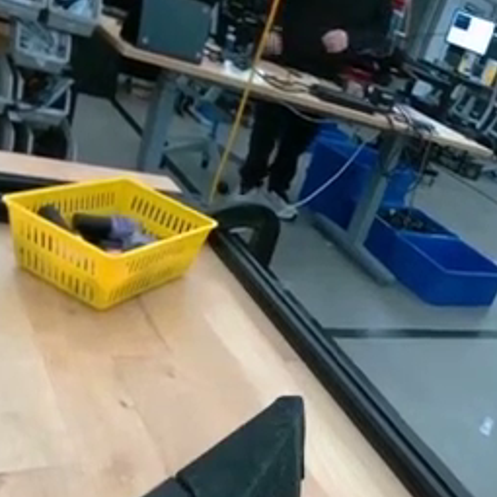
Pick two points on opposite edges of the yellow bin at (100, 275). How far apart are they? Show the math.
Physical size ≈ 17.2 cm
Edge pixels: (16, 258), (216, 225)
Size in the image = √((216 − 16)² + (258 − 225)²) = 203 px
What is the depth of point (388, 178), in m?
3.141
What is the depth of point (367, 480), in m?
0.437
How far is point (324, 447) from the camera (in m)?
0.452
